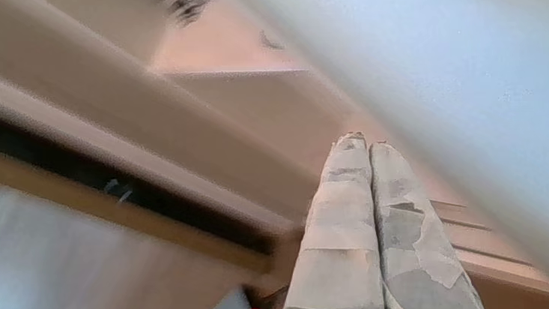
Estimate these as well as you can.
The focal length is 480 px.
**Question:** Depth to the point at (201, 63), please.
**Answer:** about 0.666 m

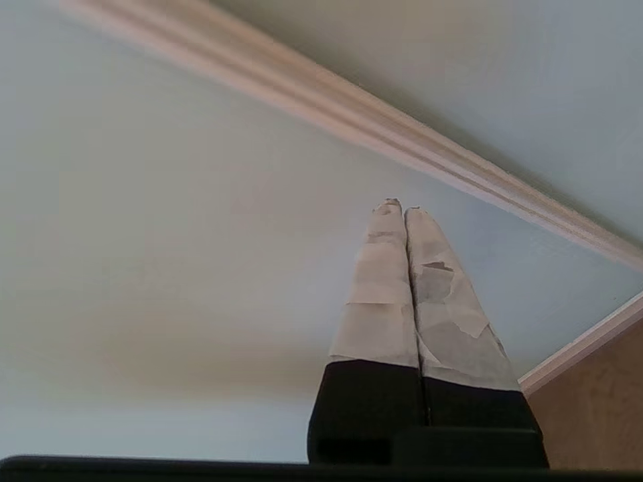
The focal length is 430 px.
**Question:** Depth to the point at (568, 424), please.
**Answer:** about 0.719 m

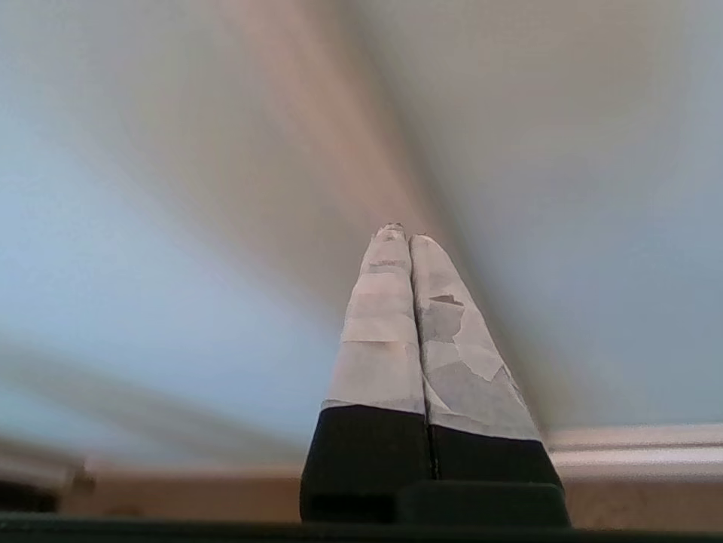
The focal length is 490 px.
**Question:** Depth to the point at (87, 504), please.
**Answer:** about 1.031 m

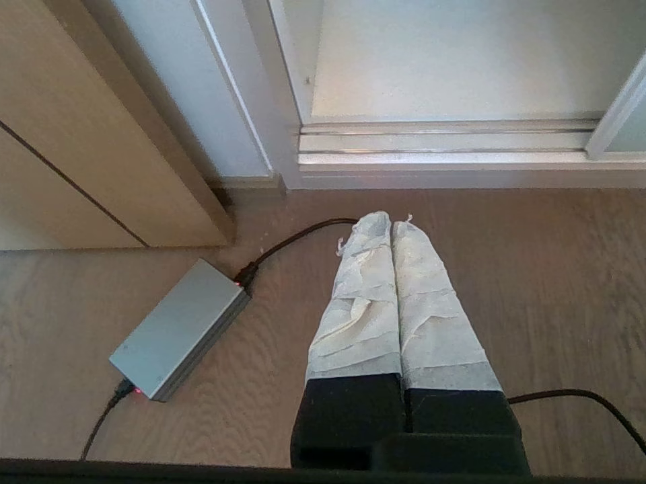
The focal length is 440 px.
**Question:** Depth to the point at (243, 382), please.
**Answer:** about 0.691 m

